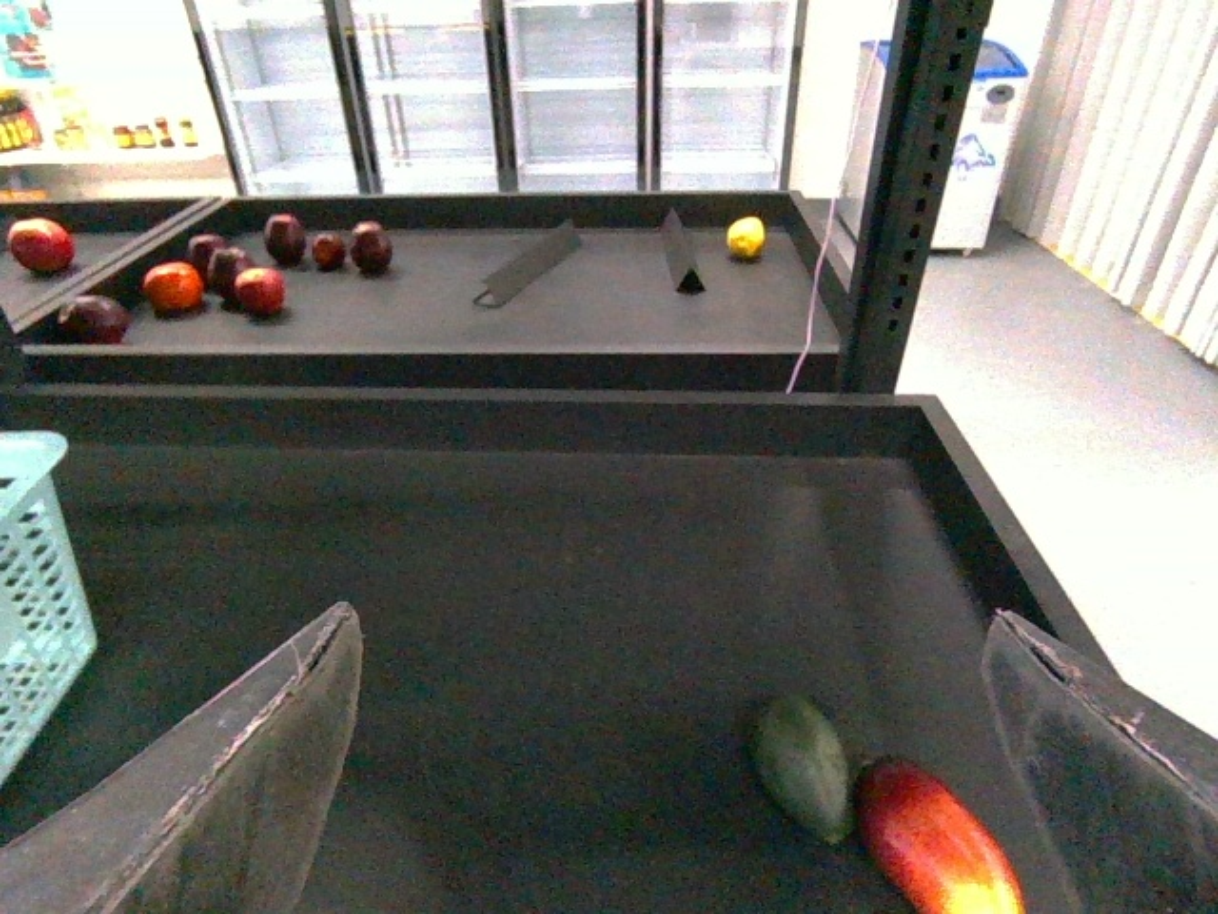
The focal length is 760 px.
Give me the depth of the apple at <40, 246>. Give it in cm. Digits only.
135.6
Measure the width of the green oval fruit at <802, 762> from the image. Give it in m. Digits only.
0.077
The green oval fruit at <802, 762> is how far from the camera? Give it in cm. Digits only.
48.2
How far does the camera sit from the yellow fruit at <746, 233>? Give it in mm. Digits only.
1365
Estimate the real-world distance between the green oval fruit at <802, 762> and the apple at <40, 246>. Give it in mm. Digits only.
1560
